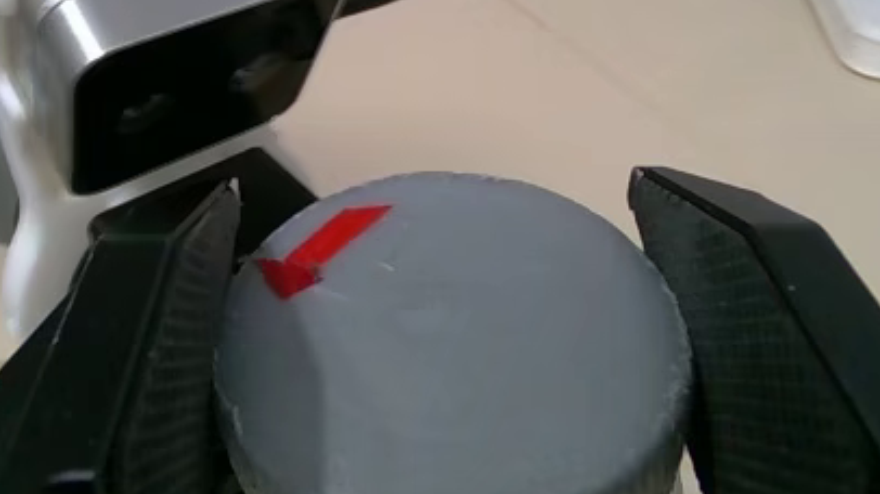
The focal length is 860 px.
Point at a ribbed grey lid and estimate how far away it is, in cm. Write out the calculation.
Location: (454, 417)
Edges: (217, 385), (688, 385)
Size in the image = 688 − 217 = 471 px
Physical size ≈ 4.3 cm
Depth = focal length × physical size / size in the image = 860 × 4.3 / 471 = 7.9 cm
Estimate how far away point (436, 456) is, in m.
0.07
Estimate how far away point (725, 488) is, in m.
0.08
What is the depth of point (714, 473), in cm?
8.1
